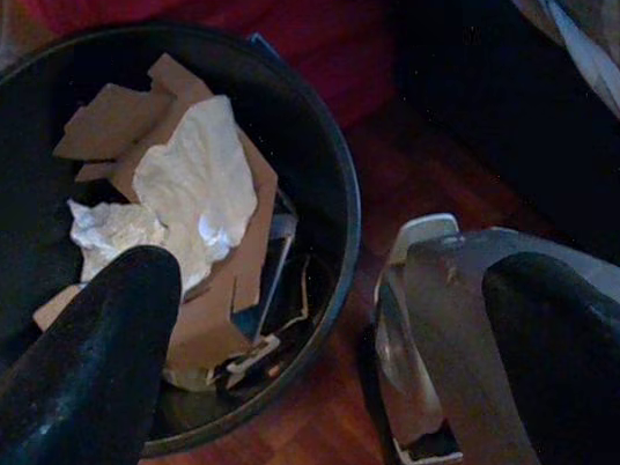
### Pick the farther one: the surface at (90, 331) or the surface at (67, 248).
the surface at (67, 248)

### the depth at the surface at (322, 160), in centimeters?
29.6 centimeters

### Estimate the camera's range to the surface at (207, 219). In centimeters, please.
32.7 centimeters

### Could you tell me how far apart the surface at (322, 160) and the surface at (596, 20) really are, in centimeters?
19.4 centimeters

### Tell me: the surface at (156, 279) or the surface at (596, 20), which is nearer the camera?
the surface at (156, 279)

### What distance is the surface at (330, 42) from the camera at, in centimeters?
41.2 centimeters

